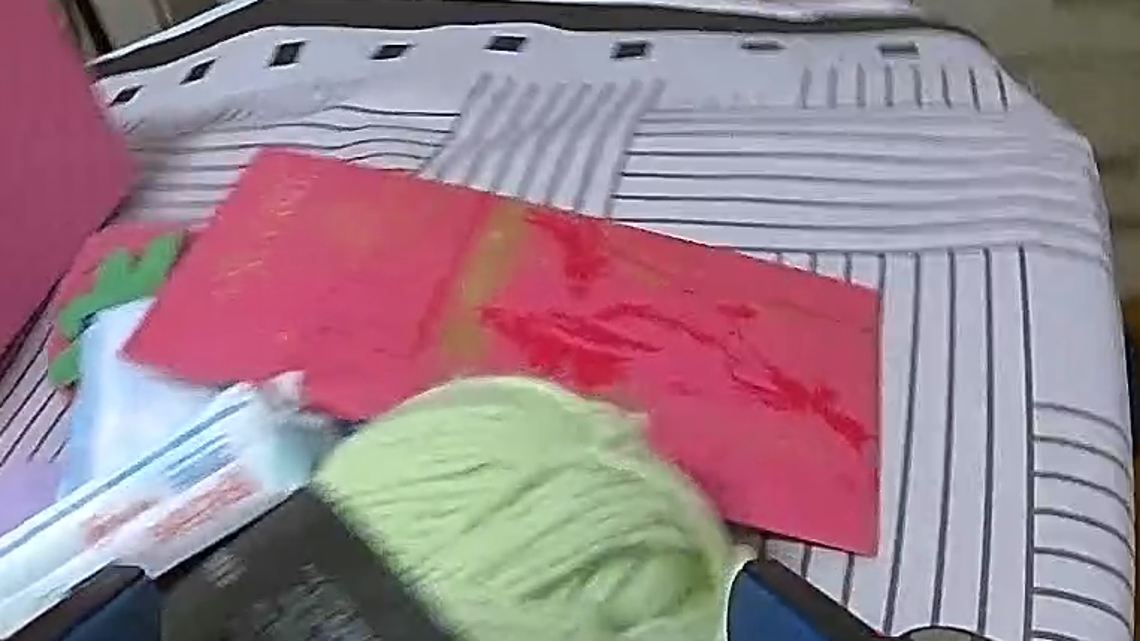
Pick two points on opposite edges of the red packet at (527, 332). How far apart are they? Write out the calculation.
Physical span ~ 17.3 cm
Opposite edges: (197, 245), (877, 425)
Span in pixels = sqrt((877 - 197)**2 + (425 - 245)**2) = 703 px
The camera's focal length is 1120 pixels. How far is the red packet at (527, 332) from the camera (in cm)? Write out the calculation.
Depth = focal length * physical span / span in pixels = 1120 * 17.3 / 703 = 27.6 cm
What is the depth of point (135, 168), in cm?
44.5
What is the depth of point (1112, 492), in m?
0.219
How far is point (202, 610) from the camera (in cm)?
17.4
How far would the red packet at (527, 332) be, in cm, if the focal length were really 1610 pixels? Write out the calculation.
Depth = focal length * physical span / span in pixels = 1610 * 17.3 / 703 = 39.6 cm
